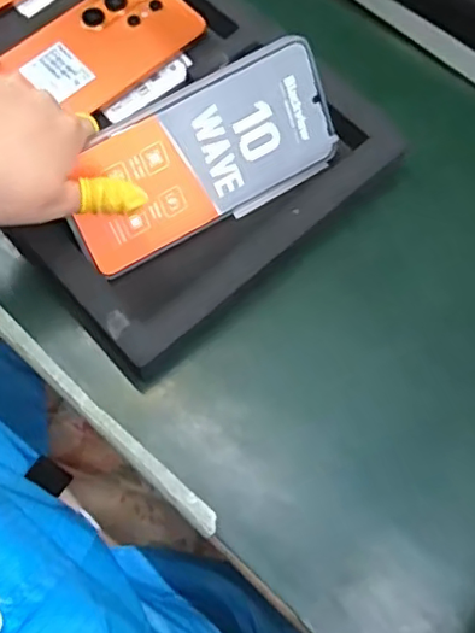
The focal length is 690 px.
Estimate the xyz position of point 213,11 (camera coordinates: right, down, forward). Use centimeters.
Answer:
(-1.8, -21.0, 47.2)

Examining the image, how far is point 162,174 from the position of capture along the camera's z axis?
15.61 inches

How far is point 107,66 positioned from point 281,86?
126 millimetres

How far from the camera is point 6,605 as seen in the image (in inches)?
9.89

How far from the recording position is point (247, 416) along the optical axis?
43.7cm

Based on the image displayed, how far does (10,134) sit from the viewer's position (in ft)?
1.09

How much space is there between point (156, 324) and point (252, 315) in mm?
82

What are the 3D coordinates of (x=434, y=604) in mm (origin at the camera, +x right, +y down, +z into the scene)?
(105, 157, 395)

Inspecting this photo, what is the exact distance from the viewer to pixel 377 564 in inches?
16.13

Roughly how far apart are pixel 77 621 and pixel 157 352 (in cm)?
15.0

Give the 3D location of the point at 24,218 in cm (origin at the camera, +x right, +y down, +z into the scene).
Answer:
(-11.0, -5.0, 34.2)

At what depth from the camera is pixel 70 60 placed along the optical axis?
17.93 inches

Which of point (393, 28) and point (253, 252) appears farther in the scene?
point (393, 28)

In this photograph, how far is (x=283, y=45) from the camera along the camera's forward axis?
0.40 m

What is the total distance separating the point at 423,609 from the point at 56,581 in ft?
0.71

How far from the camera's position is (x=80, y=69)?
17.84 inches

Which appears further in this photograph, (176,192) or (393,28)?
(393,28)

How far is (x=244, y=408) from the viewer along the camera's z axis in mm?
437

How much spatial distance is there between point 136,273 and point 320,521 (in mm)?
185

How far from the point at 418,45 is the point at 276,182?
164 millimetres
